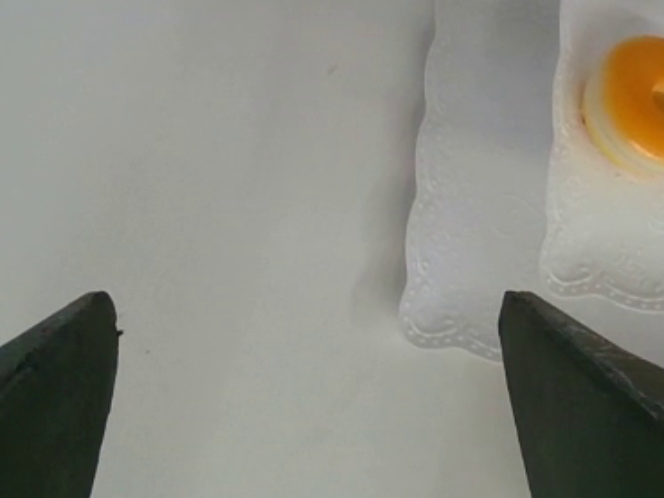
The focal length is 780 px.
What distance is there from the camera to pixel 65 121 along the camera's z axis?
17.62 inches

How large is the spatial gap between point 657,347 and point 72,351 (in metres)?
0.463

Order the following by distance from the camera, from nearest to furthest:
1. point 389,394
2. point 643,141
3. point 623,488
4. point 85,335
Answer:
point 623,488 → point 85,335 → point 643,141 → point 389,394

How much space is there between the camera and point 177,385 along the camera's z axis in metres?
0.436

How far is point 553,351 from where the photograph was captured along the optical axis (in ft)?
0.391

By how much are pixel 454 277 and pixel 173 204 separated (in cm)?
17.6

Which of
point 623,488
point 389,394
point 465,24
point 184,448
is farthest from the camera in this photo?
point 465,24

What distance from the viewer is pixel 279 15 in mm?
493

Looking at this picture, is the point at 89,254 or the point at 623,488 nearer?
the point at 623,488

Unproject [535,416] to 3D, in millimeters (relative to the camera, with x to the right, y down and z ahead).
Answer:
(33, 27, 128)

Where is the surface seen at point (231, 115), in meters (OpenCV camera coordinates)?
(-0.062, -0.082, 0.472)

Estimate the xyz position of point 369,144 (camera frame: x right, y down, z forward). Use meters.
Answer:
(0.024, -0.067, 0.492)

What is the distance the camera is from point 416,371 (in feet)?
1.546

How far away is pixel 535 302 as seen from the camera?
0.135 m

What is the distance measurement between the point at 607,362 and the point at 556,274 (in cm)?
25.7

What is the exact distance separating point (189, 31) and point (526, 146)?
0.757ft

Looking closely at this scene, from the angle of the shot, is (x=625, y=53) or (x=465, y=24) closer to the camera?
(x=625, y=53)

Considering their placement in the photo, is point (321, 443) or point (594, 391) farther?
point (321, 443)

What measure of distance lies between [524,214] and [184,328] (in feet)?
0.748

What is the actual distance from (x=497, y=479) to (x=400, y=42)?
28.4 centimetres

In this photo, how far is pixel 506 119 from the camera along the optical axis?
512mm

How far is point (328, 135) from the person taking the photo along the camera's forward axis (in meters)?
0.486

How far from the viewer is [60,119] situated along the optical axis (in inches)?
17.60
